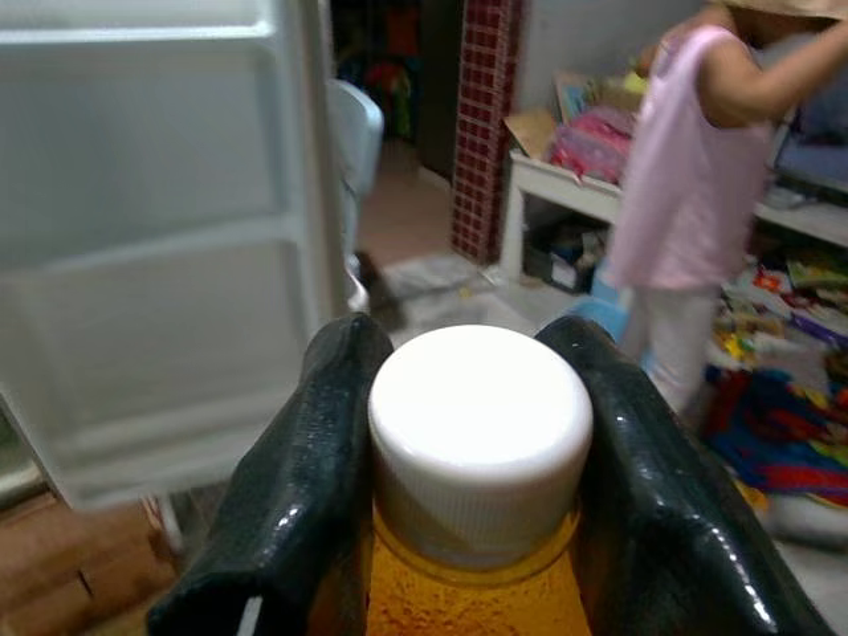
**Question:** Width of the white cap greater than 2 inches? Return a boolean.
**Answer:** false

